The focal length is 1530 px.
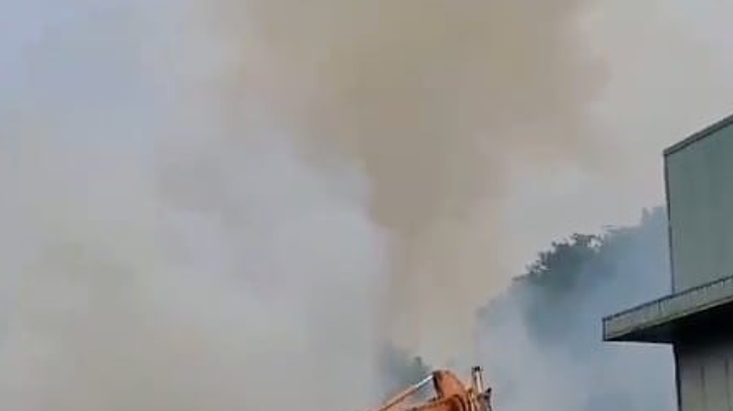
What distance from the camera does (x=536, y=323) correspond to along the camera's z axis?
4837cm

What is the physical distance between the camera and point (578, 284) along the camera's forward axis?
4891 cm

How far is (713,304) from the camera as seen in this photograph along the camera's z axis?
97.0ft

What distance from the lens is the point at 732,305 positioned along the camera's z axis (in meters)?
29.4

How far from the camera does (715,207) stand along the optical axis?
103 feet

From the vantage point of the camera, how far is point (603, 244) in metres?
47.6
